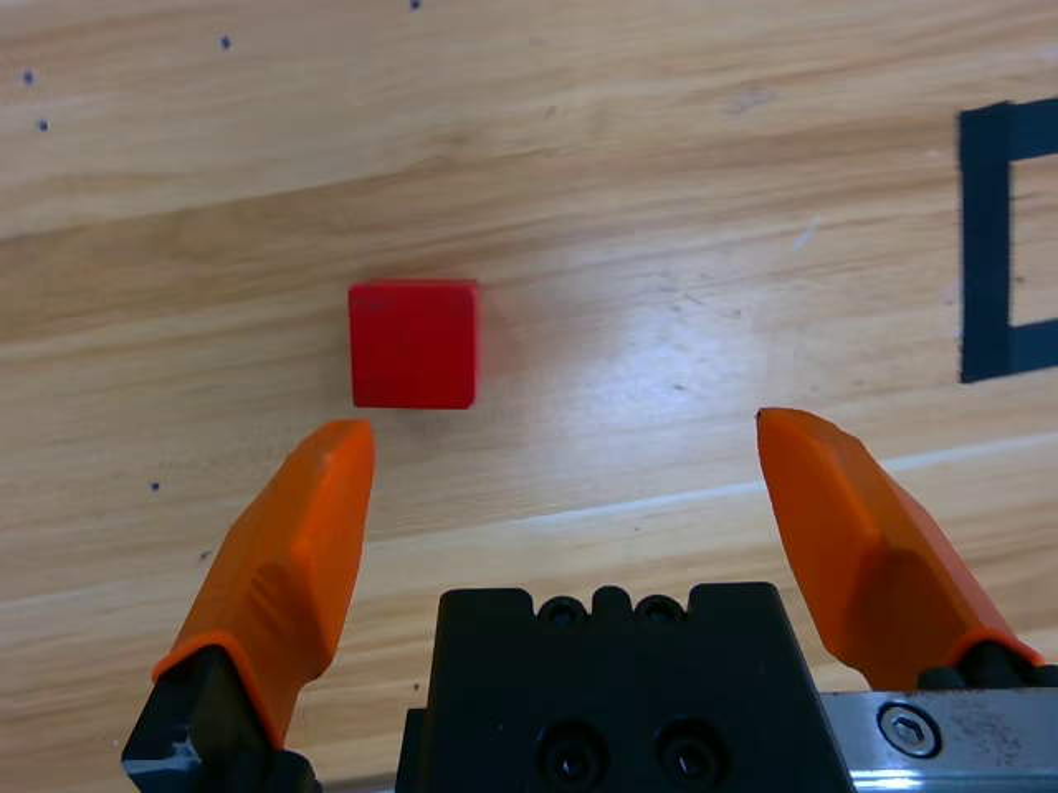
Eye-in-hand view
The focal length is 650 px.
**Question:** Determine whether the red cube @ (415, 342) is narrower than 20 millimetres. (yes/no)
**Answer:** no

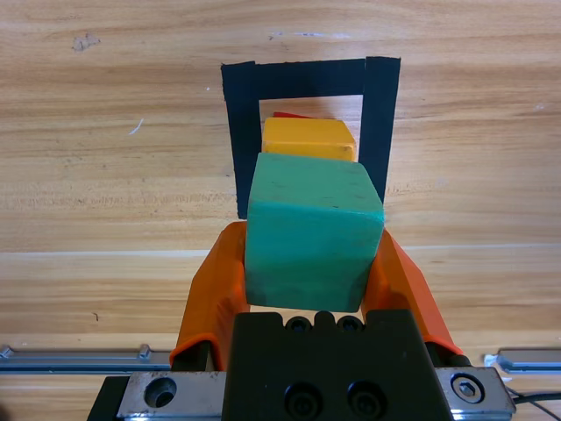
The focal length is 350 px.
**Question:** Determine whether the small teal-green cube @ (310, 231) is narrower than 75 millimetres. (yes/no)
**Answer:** yes

